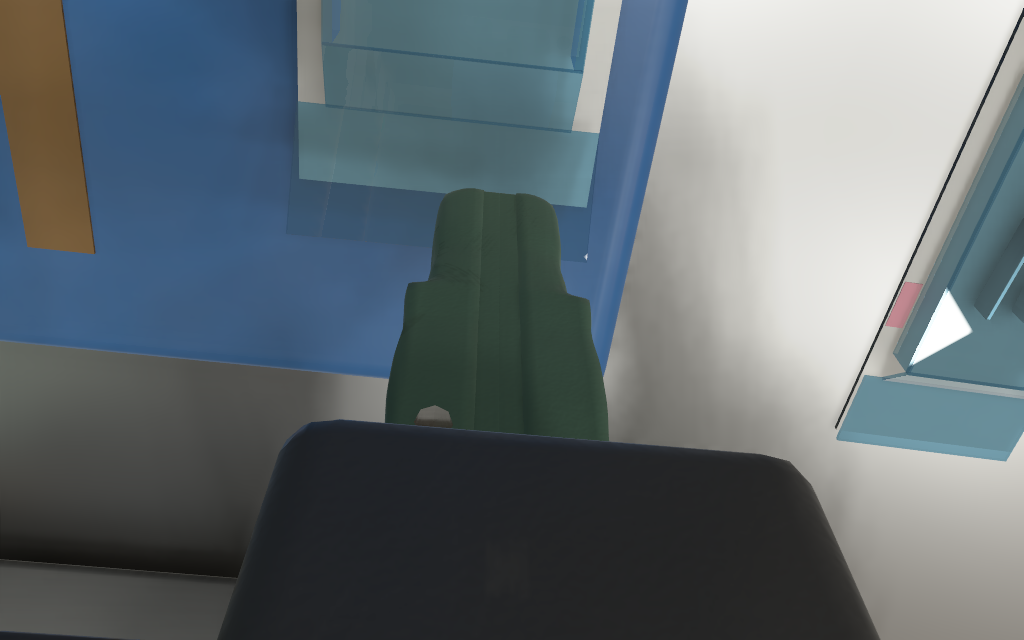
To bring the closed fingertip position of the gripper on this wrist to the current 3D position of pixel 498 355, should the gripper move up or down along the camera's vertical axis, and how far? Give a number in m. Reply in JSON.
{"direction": "down", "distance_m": 0.022}

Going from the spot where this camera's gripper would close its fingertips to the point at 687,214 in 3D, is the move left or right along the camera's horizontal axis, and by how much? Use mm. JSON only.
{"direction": "right", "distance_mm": 52}

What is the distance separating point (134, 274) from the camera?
194 millimetres

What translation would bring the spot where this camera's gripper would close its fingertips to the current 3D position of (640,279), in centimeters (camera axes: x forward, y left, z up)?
(8.6, -4.0, -0.5)

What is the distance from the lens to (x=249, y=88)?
173mm

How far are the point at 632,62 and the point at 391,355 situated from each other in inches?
3.37

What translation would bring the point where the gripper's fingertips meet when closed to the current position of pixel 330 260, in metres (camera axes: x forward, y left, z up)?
(0.025, 0.037, -0.004)

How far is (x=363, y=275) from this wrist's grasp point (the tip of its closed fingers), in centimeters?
4.1

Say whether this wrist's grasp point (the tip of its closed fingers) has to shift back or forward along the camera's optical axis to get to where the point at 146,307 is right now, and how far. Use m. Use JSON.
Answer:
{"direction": "forward", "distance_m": 0.031}

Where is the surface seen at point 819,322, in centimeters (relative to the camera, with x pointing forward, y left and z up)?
(26.2, -9.2, -0.1)

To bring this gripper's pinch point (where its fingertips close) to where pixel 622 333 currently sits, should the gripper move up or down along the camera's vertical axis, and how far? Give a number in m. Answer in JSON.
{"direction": "down", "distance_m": 0.021}

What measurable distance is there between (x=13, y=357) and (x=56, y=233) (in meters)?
0.098

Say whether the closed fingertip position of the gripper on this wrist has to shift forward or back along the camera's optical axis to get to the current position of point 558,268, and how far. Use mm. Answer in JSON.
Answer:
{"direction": "back", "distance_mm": 26}

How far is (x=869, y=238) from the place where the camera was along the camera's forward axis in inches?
9.74

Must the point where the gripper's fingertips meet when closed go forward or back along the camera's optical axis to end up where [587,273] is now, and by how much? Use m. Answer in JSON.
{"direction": "forward", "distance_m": 0.027}

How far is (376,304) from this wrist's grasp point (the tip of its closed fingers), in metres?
0.044

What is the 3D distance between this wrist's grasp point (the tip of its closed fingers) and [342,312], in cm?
5.0

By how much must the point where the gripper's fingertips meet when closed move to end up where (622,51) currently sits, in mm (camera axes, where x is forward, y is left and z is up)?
(2, -25, 35)

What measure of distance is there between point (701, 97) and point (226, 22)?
119 mm

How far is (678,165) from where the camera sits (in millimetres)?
235
